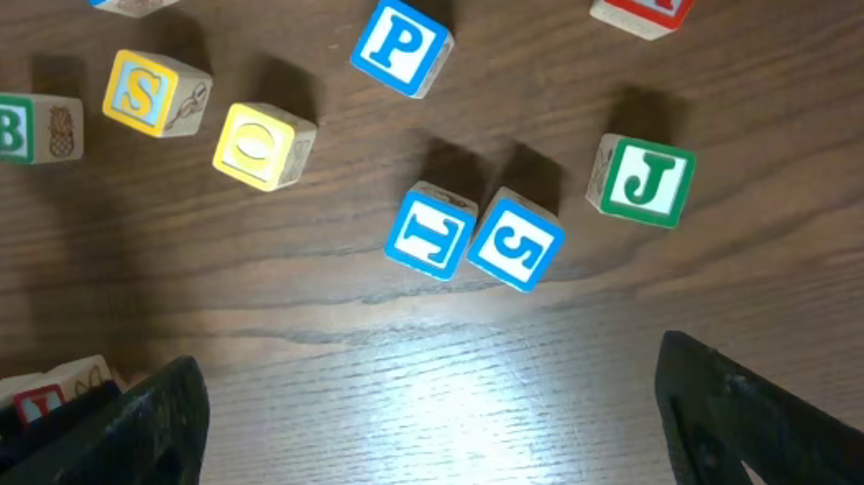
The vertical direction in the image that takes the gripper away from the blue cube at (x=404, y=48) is down.
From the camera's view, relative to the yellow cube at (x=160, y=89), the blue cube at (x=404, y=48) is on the right.
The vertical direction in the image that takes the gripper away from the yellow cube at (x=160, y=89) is down.
